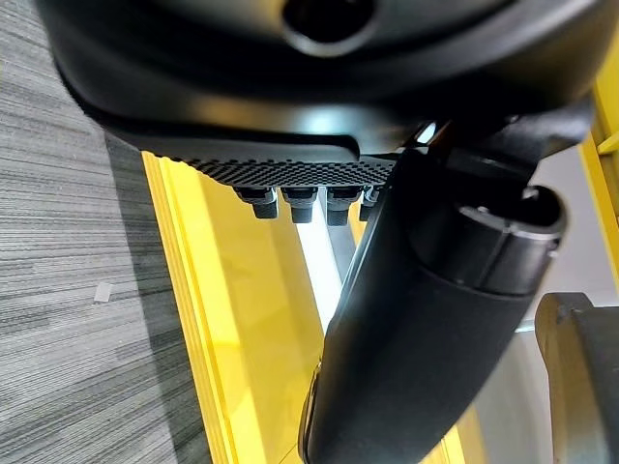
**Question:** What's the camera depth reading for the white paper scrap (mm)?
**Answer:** 616

